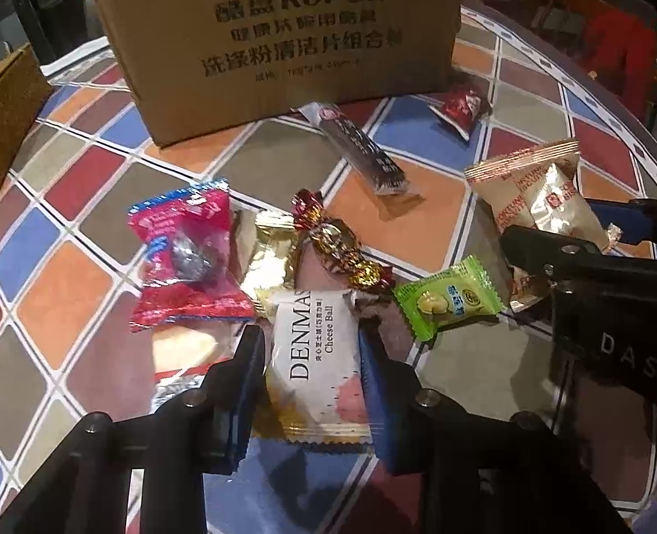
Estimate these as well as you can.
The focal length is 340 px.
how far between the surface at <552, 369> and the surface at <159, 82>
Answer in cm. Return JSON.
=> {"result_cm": 27.1}
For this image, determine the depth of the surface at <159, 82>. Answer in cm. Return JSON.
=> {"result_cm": 17.0}
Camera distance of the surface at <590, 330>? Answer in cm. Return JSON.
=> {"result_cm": 6.6}
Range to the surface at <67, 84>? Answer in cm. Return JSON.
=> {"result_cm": 32.9}
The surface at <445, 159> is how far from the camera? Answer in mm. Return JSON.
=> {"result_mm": 200}
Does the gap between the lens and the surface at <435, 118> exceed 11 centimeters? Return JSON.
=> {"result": true}
